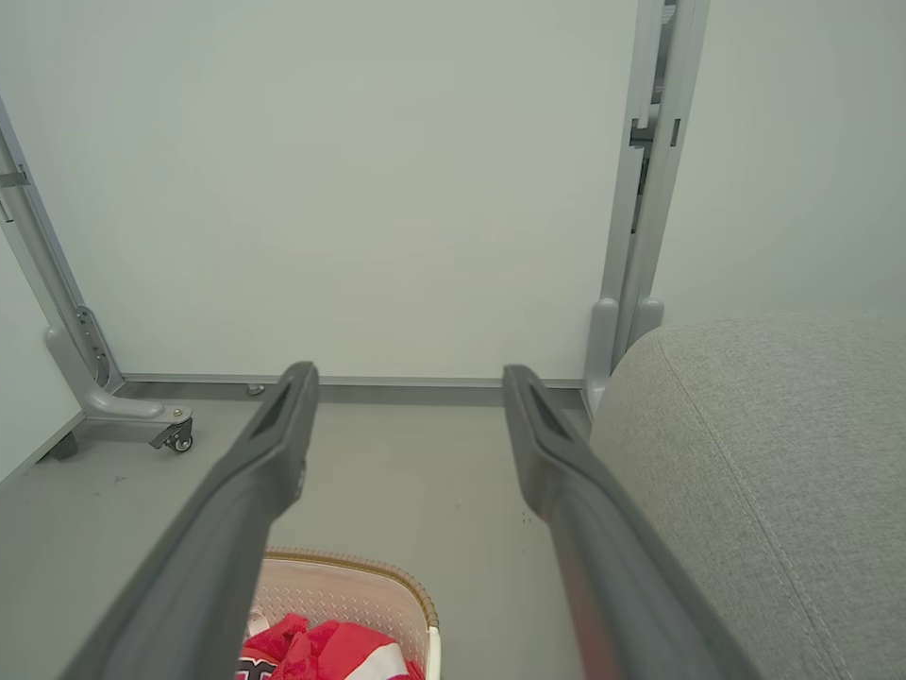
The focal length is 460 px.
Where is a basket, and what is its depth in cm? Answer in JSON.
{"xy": [324, 586], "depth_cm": 46.5}
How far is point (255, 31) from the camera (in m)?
0.60
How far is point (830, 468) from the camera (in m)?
0.26
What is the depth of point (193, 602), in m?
0.06
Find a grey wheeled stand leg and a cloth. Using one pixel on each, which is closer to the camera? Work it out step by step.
Grey wheeled stand leg: at (110, 409), depth ≈ 80.3 cm
Cloth: at (341, 650), depth ≈ 43.4 cm
Comparison: 43.4 < 80.3
Closer: cloth
